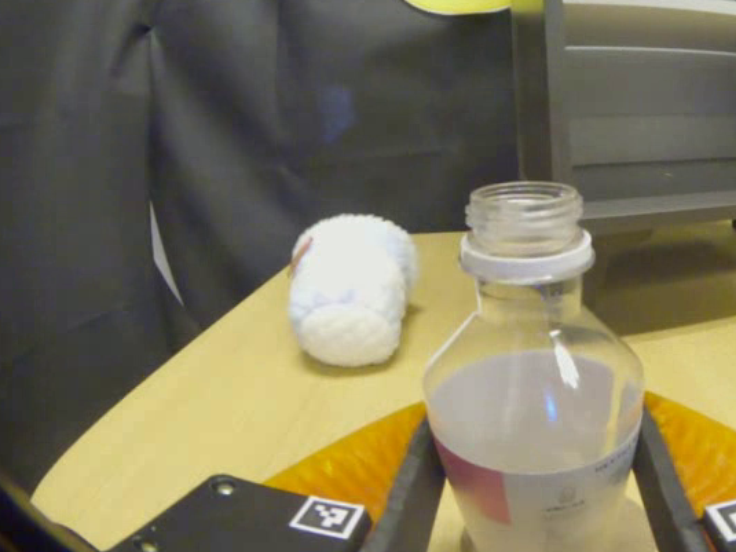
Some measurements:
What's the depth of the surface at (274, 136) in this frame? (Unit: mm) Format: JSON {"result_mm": 272}
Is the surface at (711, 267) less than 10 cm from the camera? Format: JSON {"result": false}
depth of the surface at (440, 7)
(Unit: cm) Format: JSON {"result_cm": 21.3}
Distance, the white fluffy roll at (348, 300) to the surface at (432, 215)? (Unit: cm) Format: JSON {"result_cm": 15.9}
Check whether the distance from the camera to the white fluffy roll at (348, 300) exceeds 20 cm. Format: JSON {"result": false}
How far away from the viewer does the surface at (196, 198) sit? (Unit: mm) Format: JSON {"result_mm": 306}
